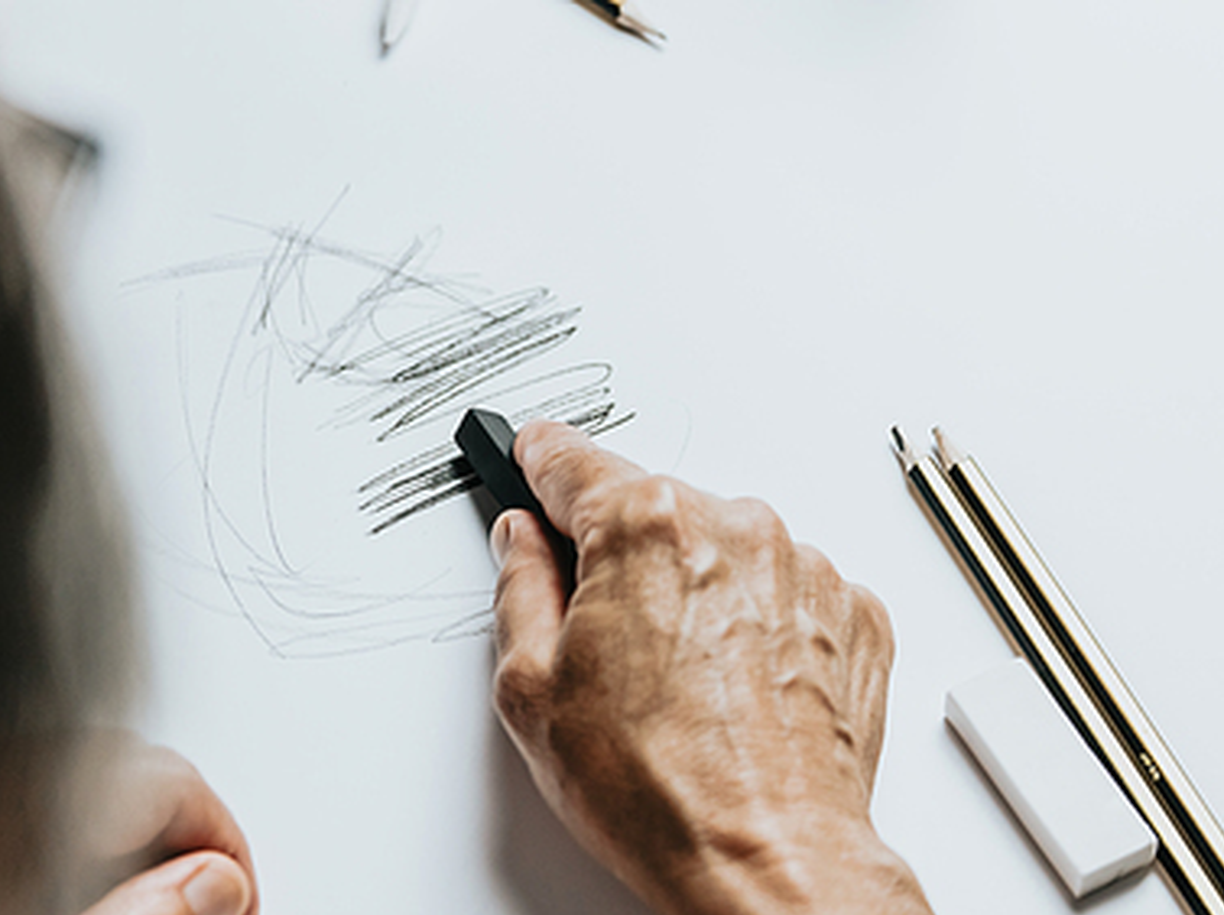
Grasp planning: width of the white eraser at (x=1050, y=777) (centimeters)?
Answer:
2 cm
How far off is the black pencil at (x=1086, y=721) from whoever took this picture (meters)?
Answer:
0.39 m
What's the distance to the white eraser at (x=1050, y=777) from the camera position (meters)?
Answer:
0.38 m
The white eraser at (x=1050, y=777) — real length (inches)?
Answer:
2 in
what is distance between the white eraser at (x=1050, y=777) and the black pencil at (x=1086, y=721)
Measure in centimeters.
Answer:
2 cm
